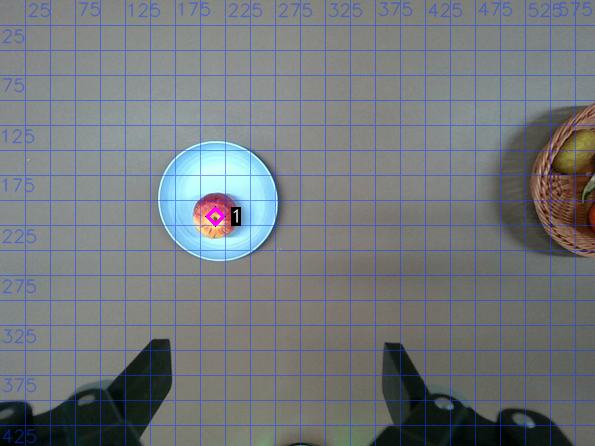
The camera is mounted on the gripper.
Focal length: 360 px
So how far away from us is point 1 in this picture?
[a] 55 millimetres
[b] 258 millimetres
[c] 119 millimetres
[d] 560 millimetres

d

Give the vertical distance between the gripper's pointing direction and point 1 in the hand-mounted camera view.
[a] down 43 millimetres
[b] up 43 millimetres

b

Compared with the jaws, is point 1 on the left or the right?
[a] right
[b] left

b

